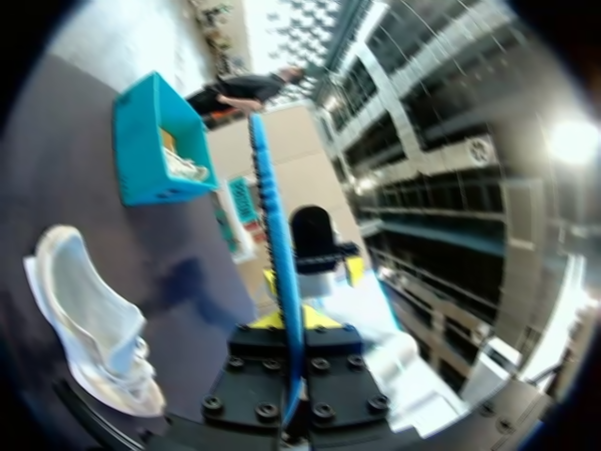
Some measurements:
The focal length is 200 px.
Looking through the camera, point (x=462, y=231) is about 3.56m away.
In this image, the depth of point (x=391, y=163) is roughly 5.32m.
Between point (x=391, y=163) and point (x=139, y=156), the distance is 6.21m.
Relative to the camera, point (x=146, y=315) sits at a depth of 0.28m.
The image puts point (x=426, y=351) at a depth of 5.08m.
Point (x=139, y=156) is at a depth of 0.29m.
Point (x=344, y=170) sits 7.49m from the camera.
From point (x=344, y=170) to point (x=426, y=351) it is 7.74m.
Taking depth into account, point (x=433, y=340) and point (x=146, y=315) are 7.60m apart.
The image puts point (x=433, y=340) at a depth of 4.85m.
